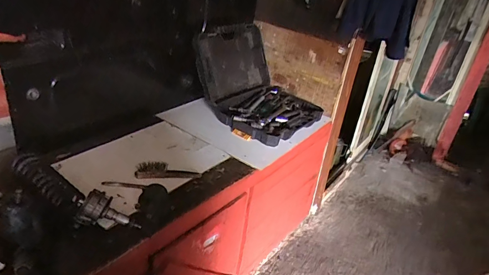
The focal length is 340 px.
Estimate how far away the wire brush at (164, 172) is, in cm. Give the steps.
Edges: (134, 174), (200, 174)
Real size across the line of sight: about 21.6 cm
Apparent size = 200 - 134 = 66 px
Distance from the camera = focal length * real size / apparent size = 340 * 21.6 / 66 = 111.3 cm
